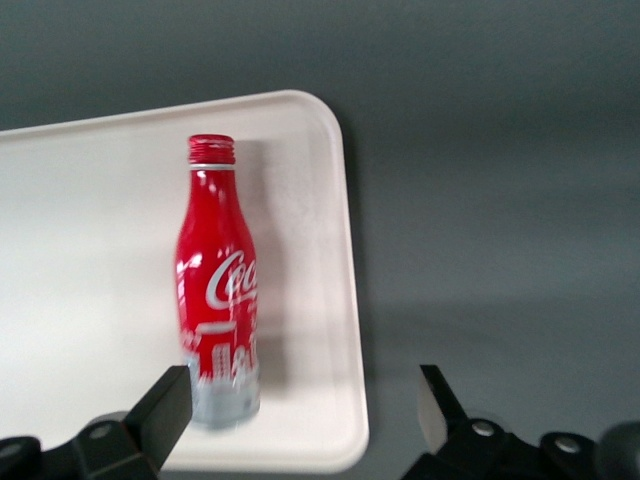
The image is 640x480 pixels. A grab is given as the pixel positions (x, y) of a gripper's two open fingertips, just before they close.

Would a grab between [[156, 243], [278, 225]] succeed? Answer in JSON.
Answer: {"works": true}

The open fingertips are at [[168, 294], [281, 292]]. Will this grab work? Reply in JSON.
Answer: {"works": true}

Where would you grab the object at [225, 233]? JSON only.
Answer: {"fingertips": [[164, 275], [281, 288]]}

